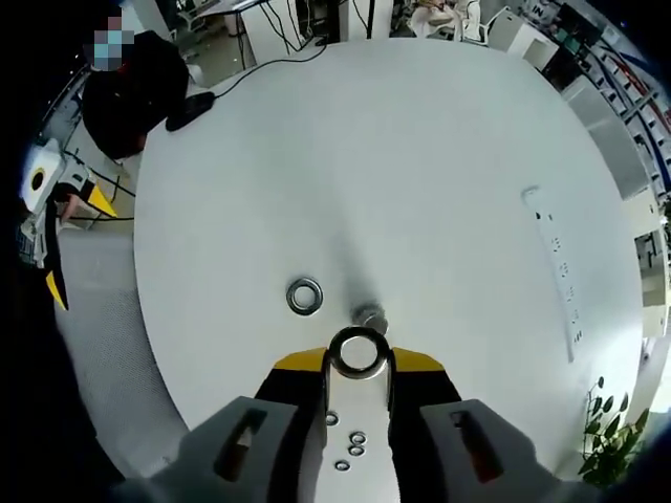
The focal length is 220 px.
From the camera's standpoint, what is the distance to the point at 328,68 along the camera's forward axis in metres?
0.286

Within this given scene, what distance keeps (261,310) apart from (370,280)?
0.116 metres

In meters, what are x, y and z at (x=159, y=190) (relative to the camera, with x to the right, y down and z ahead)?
(-0.288, -0.099, 0.243)

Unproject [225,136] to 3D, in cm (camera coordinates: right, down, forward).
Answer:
(-17.5, -17.1, 25.6)

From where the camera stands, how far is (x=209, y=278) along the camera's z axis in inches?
8.57

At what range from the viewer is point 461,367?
0.653ft

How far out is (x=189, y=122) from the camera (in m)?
0.267

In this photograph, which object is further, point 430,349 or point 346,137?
point 346,137

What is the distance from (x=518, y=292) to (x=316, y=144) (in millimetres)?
313

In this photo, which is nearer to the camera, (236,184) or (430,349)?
(430,349)

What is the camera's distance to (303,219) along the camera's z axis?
0.230m

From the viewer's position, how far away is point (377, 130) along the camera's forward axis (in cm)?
25.4

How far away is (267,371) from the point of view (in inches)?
7.86

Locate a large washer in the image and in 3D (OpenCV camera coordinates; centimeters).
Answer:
(356, 351), at (1.0, 9.5, 20.4)

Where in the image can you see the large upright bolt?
(367,315)

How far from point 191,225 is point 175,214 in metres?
0.041

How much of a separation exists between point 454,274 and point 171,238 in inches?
13.79

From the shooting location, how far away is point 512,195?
0.783 ft

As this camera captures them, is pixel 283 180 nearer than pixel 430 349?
No
